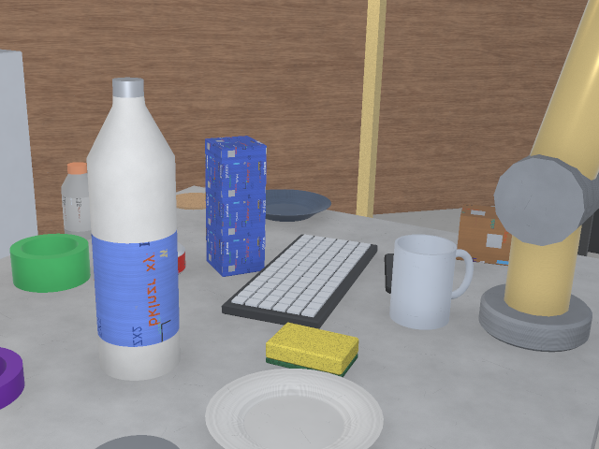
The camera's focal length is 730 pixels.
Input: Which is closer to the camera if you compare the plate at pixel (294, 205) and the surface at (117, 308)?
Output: Going with the surface at (117, 308).
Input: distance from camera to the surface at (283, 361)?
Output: 81.5 cm or so.
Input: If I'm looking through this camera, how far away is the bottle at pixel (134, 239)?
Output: Approximately 73.0 cm.
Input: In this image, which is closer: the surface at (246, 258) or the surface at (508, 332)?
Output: The surface at (508, 332), it seems.
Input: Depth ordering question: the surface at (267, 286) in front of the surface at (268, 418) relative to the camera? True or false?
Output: False
